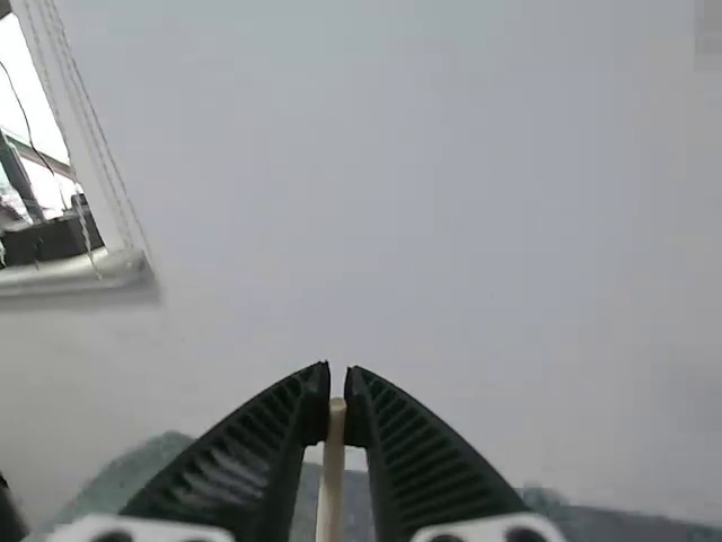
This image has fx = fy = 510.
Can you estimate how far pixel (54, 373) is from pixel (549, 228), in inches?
28.7 inches
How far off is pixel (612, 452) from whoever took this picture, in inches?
15.2 inches
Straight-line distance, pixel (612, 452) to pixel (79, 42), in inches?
22.4 inches
